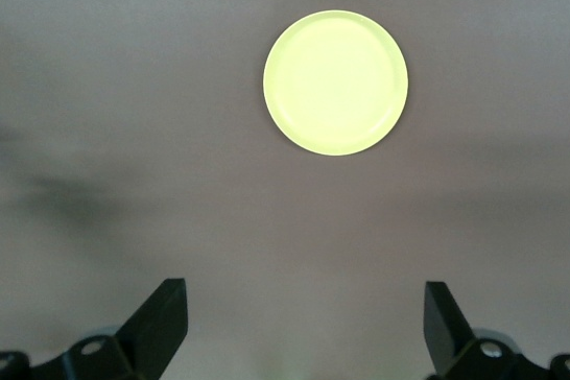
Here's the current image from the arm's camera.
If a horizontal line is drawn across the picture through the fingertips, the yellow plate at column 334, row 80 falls above it.
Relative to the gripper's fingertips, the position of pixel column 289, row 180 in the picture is higher.
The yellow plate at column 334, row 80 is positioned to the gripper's right.
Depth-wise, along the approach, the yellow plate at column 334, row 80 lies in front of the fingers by 15.0 in.
